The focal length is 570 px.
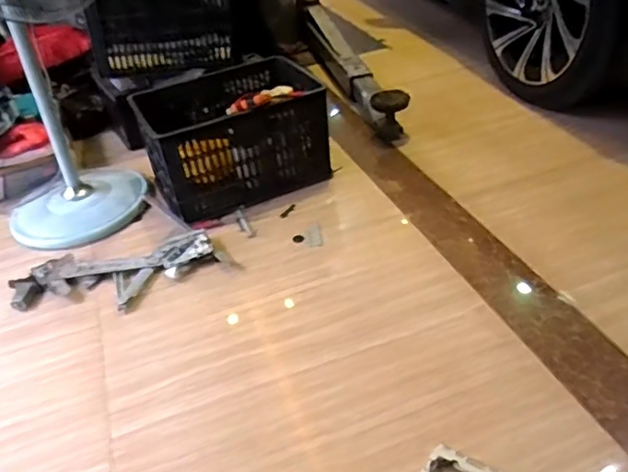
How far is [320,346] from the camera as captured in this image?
116.1 centimetres

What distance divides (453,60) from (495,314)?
4.692 ft

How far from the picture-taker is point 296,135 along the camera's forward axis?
5.301 ft

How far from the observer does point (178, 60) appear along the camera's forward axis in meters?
1.932

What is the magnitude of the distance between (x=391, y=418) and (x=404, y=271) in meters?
0.422

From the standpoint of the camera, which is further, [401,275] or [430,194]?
[430,194]

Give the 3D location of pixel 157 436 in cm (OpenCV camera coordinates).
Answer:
(-28.6, 36.5, 104.3)

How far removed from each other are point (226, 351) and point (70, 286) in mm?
508

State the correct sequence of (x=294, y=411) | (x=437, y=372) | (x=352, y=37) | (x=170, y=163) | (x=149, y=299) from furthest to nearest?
(x=352, y=37) > (x=170, y=163) > (x=149, y=299) > (x=437, y=372) > (x=294, y=411)

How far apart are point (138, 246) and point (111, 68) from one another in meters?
0.736

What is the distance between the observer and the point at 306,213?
1.590 meters

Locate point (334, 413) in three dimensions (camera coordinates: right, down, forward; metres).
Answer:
(0.039, 0.334, 1.079)

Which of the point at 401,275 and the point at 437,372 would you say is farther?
the point at 401,275

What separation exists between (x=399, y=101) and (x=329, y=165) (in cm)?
32.0

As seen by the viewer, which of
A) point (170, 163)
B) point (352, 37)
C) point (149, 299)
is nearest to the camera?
point (149, 299)

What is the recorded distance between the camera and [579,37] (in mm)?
1625

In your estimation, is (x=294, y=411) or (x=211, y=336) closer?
(x=294, y=411)

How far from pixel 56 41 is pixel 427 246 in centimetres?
157.1

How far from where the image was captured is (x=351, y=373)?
1142 mm

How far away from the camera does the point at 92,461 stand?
104.1 cm

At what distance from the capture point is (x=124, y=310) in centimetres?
134.0

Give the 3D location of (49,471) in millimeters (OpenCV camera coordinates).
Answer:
(-483, 429, 1045)

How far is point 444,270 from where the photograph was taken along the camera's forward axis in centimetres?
135.5
